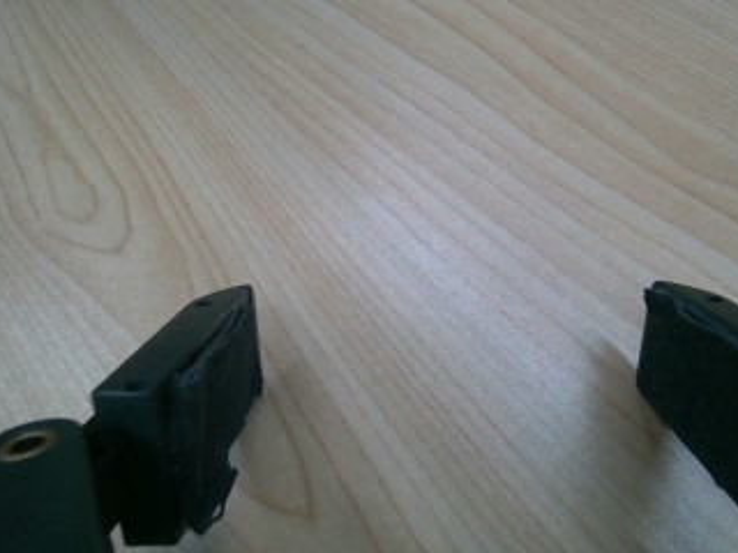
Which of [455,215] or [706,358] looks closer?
[706,358]

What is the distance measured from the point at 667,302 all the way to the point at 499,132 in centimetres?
7.3

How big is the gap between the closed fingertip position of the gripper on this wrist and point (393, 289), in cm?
1.2

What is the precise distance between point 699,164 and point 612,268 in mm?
43

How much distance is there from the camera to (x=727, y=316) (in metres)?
0.07

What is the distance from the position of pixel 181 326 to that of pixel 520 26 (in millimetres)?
141

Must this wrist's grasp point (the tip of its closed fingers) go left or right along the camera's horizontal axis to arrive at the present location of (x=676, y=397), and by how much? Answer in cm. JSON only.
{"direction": "right", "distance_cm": 3.2}

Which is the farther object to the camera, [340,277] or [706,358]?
[340,277]

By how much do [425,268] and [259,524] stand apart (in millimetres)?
62

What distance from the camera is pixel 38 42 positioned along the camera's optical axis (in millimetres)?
163

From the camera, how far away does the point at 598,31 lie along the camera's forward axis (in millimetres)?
153

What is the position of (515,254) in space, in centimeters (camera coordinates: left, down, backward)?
(-3.4, -0.5, -11.6)

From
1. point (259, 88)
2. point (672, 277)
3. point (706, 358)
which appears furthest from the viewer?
point (259, 88)

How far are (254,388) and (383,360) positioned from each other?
1.04 inches

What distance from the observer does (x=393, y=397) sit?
101 mm

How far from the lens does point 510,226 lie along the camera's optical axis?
11.9 centimetres

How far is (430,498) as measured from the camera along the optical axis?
3.61 inches

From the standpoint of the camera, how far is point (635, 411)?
97 millimetres

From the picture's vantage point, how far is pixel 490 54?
0.15 metres

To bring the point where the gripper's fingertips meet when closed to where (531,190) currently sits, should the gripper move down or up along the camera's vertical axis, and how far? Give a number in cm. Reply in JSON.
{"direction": "up", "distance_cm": 2.8}

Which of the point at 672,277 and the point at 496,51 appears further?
the point at 496,51

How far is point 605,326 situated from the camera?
10.6cm

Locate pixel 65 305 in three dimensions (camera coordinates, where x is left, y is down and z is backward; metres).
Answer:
(0.067, 0.006, -0.116)

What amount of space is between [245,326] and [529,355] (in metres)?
0.06

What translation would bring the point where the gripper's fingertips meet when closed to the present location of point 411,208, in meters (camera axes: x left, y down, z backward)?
(0.006, -0.023, -0.012)

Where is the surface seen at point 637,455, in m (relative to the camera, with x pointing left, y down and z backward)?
(-0.052, 0.034, -0.093)

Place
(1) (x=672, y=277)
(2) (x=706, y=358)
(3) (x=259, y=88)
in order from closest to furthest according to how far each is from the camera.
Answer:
1. (2) (x=706, y=358)
2. (1) (x=672, y=277)
3. (3) (x=259, y=88)
